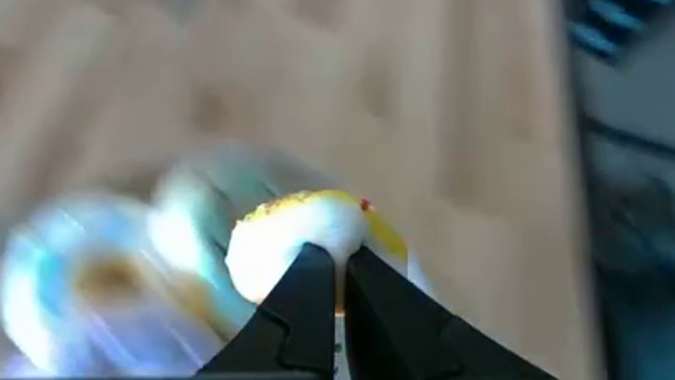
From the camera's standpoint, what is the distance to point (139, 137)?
1.010 feet

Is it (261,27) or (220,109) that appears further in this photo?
(261,27)

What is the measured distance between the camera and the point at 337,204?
0.106 m

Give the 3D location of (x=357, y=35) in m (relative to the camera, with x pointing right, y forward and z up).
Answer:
(0.015, 0.404, 0.116)

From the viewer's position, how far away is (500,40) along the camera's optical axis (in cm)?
45.2

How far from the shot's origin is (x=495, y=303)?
0.317 meters

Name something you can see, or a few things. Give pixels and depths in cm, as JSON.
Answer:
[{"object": "mini donut", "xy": [304, 230], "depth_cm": 10.6}]

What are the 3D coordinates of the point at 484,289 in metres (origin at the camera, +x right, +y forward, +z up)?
(0.085, 0.319, -0.058)

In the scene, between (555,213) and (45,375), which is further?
(555,213)

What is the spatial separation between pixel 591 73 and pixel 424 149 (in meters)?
0.219

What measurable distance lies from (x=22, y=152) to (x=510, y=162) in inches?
12.19

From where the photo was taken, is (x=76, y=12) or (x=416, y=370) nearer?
(x=416, y=370)

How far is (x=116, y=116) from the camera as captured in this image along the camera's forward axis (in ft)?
1.019

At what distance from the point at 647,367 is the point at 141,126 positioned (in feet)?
1.067

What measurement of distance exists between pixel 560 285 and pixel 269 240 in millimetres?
273

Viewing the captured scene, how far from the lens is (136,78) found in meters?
0.328

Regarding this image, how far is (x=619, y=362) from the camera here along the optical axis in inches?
12.46

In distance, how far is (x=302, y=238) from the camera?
107 millimetres
